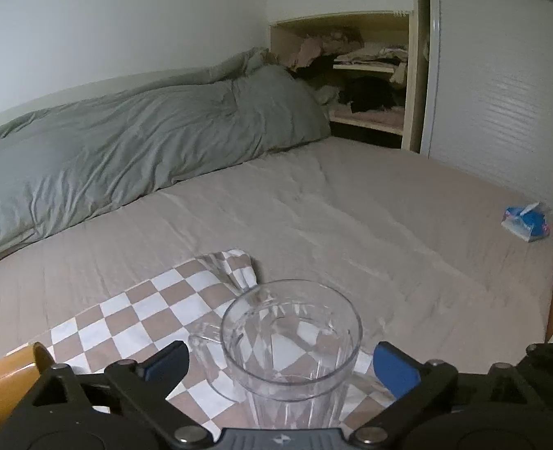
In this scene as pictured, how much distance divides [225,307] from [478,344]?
359mm

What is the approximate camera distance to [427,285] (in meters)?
0.477

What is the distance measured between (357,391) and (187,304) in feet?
0.713

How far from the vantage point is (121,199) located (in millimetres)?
844

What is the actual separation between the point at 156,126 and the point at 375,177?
29.54 inches

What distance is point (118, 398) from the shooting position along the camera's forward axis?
7.3 cm

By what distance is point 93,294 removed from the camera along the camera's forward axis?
19.40 inches

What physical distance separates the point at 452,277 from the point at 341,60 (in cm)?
117.4

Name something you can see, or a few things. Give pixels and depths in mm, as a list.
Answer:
- grey duvet (118, 154): 870 mm

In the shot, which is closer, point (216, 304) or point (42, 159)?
point (216, 304)

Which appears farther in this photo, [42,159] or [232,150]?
[232,150]

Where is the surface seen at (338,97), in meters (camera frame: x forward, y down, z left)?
(1.486, -0.675, -0.315)

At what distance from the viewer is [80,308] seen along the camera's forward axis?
1.496ft

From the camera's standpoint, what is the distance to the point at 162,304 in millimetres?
346

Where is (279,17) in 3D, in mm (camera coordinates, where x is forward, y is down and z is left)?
(1366, -1118, -10)

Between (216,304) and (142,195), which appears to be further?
(142,195)

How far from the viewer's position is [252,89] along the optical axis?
1.288 meters

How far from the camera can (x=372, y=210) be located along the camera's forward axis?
0.738 meters
